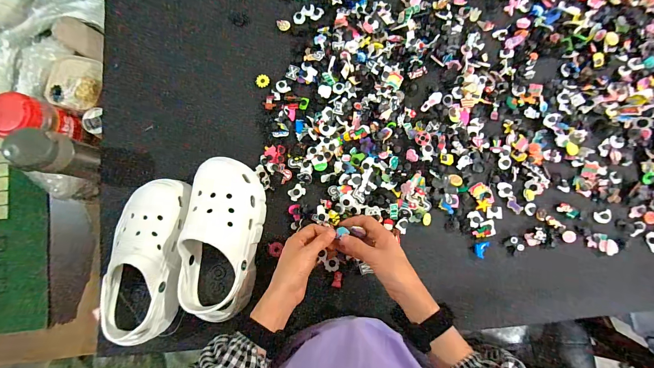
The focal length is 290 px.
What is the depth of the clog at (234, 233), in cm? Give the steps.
Edges: (233, 158), (206, 321)
Real span ≈ 26.3 cm
Apparent span = √((233 - 206)² + (321 - 158)²) = 165 px
Distance from the camera = focal length · real span / apparent span = 290 · 26.3 / 165 = 46.2 cm
